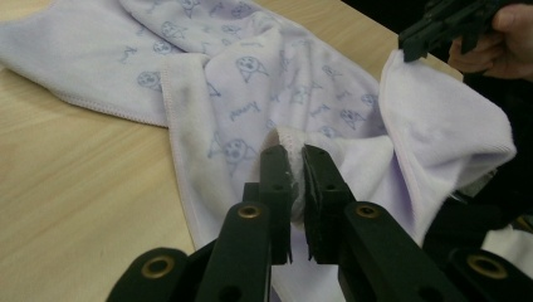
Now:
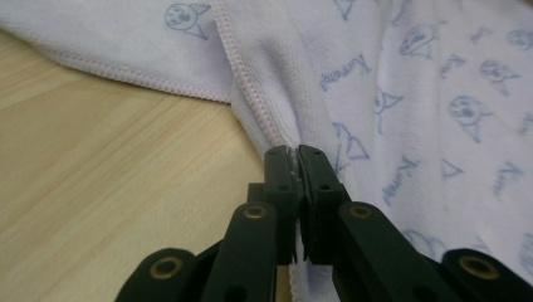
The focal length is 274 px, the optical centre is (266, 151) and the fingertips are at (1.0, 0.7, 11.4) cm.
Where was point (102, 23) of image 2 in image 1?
[96, 80]
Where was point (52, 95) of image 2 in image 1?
[60, 120]
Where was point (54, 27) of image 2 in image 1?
[67, 80]
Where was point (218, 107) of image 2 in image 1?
[162, 131]
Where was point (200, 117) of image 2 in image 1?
[150, 138]
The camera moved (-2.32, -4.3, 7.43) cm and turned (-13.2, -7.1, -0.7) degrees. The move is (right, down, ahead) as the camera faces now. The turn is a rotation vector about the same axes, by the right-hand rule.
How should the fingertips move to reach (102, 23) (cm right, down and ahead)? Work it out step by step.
Same point in image 1: (96, 80)
Lens distortion: small
With the camera's turn undone = (96, 80) rotated by (13.2, 7.1, 0.7) degrees = (129, 13)
Disparity in x = 129 − 102 = 27 px
Pixels from centre = 129 − 266 = -137 px
Depth = (focal length × move right − pixels from centre × move ahead) ÷ disparity = (274 × (-2.32) − (-137) × 7.43) ÷ 27 = (-635.68 − (-1017.91)) ÷ 27 = 382.23 ÷ 27 = 14.2 cm
Right of the camera = (x − centre x) × depth ÷ focal length = (102 − 266) × 14.2 ÷ 274 = -8.5 cm
Down from the camera = (y − centre y) × depth ÷ focal length = (23 − 151) × 14.2 ÷ 274 = -6.6 cm
From the fingertips = (right, down, depth) − fingertips = (-8.5, -6.6, 14.2) − (1.0, 0.7, 11.4) = (-9.5, -7.3, 2.8) cm
If I closed now, would that point be between the fingertips? no
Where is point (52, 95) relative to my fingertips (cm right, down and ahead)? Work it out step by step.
Same point in image 1: (60, 120)
Lens distortion: small
With the camera's turn undone = (60, 120) rotated by (13.2, 7.1, 0.7) degrees = (101, 56)
Disparity in x = 101 − 52 = 49 px
Pixels from centre = 101 − 266 = -165 px
Depth = (focal length × move right − pixels from centre × move ahead) ÷ disparity = (274 × (-2.32) − (-165) × 7.43) ÷ 49 = (-635.68 − (-1225.95)) ÷ 49 = 590.27 ÷ 49 = 12.0 cm
Right of the camera ≈ -9.5 cm
Down from the camera ≈ -2.5 cm
From the fingertips = (right, down, depth) − fingertips = (-9.5, -2.5, 12.0) − (1.0, 0.7, 11.4) = (-10.5, -3.2, 0.6) cm
If I closed now, would that point be between the fingertips? no
